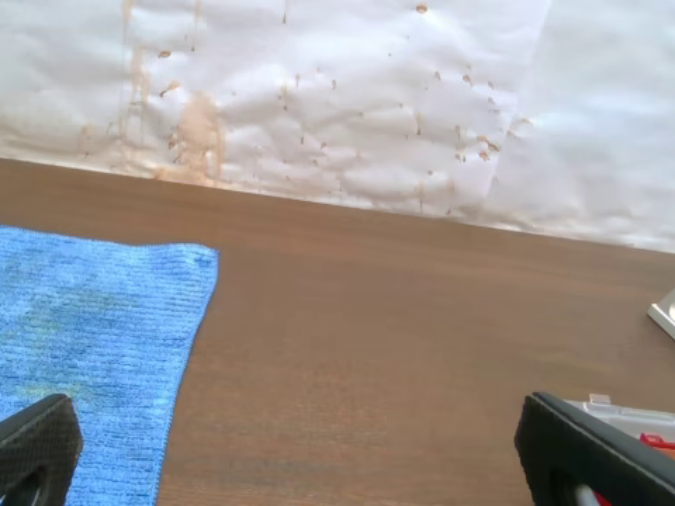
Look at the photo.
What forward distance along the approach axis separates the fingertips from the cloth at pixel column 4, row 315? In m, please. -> 0.201 m along the approach axis.
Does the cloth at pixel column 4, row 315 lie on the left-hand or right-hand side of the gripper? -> Left, I think.
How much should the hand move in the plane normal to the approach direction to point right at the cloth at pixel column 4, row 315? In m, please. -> Move the gripper 0.227 m to the left and 0.120 m down.
